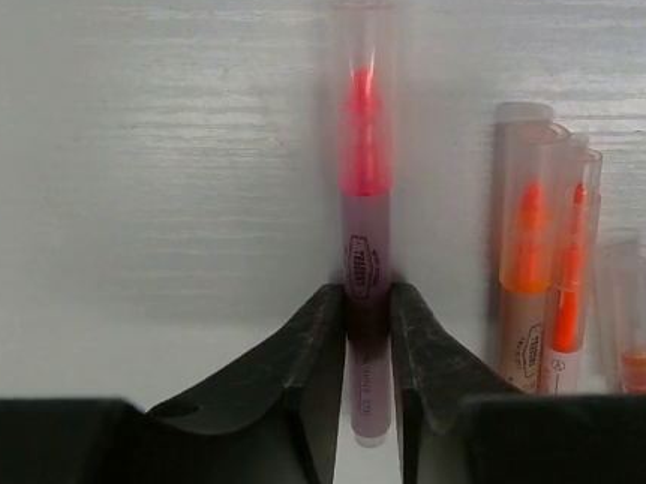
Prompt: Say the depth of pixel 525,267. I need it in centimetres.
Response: It's roughly 13.3 cm from the lens.

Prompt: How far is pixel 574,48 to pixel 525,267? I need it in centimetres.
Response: About 5.0 cm, straight-line.

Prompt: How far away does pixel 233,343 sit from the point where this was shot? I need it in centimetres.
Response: Looks like 16.2 cm.

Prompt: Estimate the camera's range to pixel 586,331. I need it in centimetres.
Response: Roughly 14.6 cm.

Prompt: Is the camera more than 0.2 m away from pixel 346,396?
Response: no

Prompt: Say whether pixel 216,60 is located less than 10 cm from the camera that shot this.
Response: no

